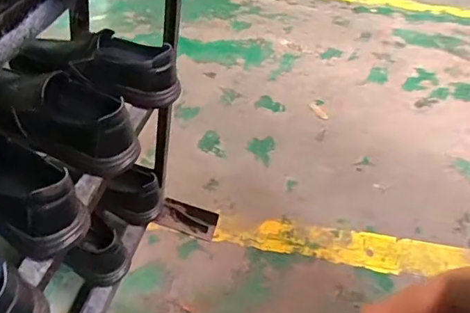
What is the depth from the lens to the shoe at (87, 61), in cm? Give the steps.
Edge pixels: (20, 49), (181, 90)
Real size parallel to the image plane ≈ 26.9 cm
Size in pixels = sqrt((181 - 20)^2 + (90 - 49)^2) = 166 px
Focal length ≈ 460 px
Distance from the camera = focal length * real size / size in pixels = 460 * 26.9 / 166 = 74.5 cm
